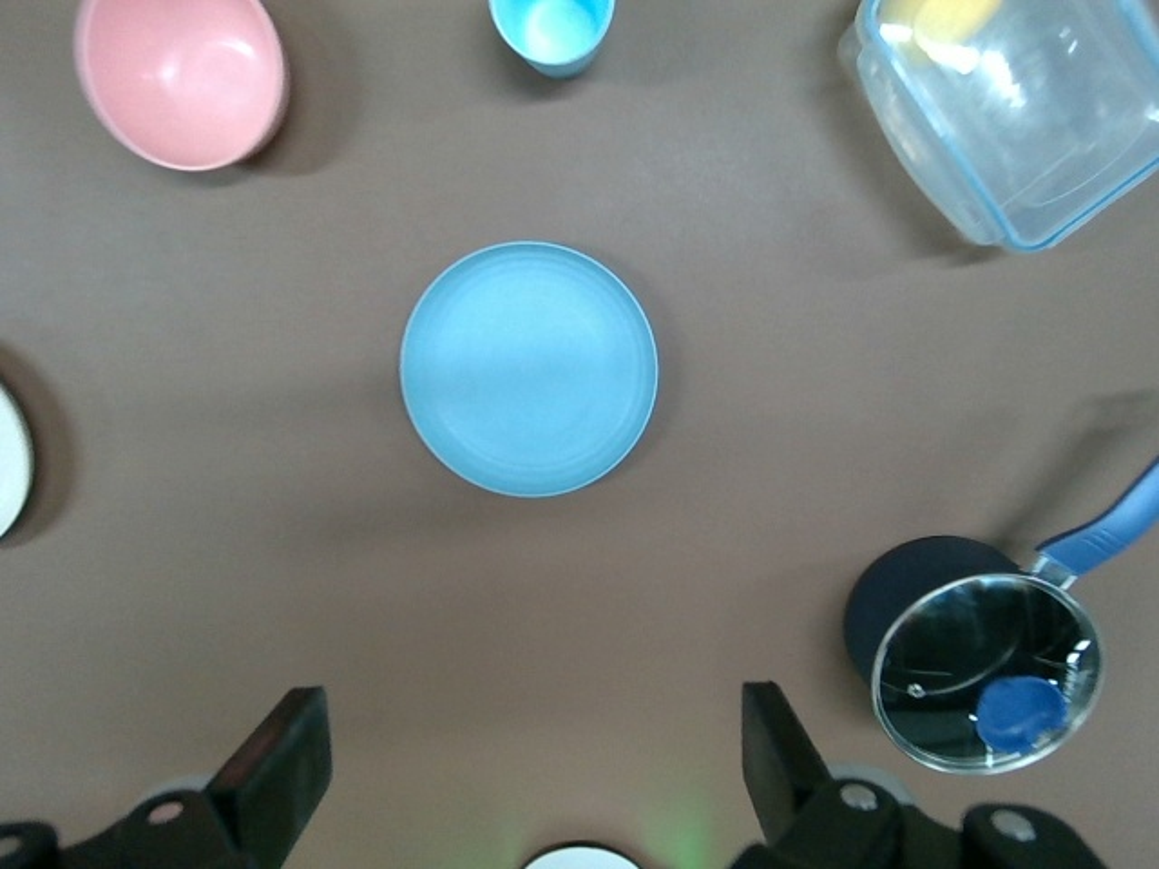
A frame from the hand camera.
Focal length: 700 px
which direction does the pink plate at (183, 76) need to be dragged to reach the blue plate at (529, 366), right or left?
Right.
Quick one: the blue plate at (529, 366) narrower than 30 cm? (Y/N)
Y.
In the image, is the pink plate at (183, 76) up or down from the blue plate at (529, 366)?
Up.
